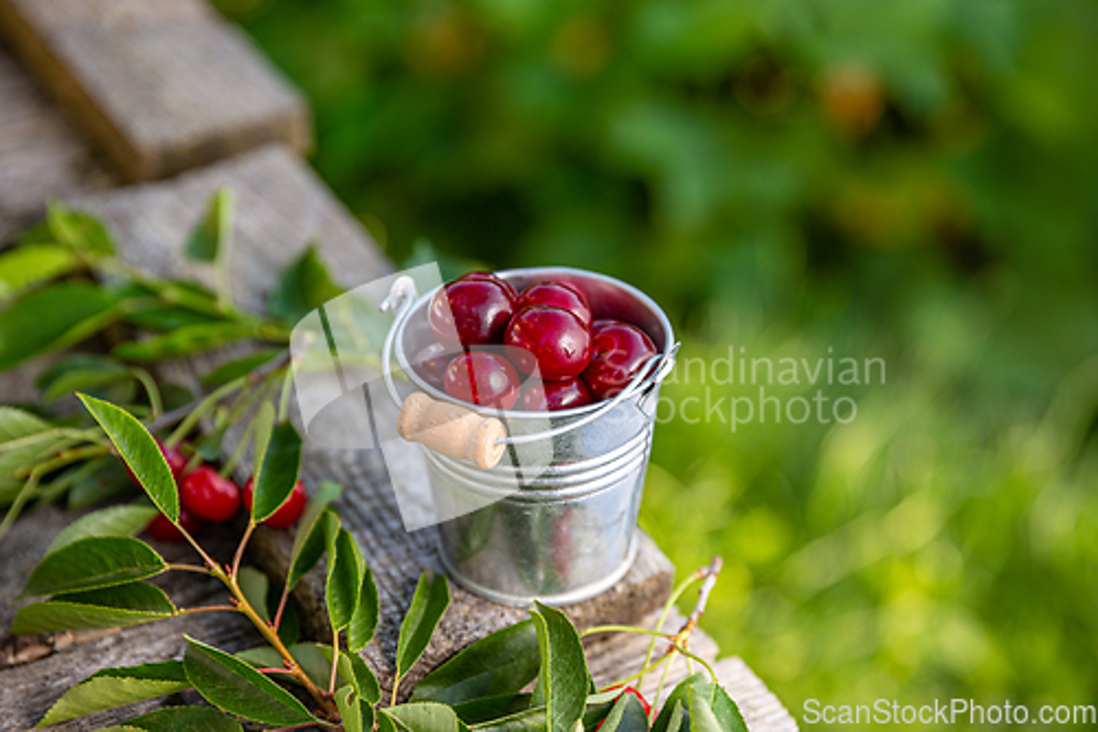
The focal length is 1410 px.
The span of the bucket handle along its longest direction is 2.8 inches.
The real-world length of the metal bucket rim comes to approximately 2.8 inches.
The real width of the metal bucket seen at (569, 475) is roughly 2.7 inches.
